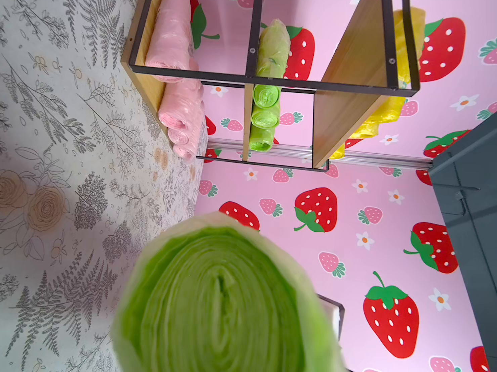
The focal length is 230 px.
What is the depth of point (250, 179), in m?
0.899
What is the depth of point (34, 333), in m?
0.199
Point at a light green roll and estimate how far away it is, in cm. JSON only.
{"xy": [264, 119], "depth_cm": 39.4}
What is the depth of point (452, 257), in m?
0.777
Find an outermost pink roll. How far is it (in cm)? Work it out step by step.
Position in the image: (167, 55)
Endpoints: (154, 25), (190, 28)
Apparent size = √((190 - 154)² + (28 - 25)²) = 36 px
Actual size ≈ 5.4 cm
Distance from the camera = focal length · actual size / apparent size = 230 · 5.4 / 36 = 34.5 cm
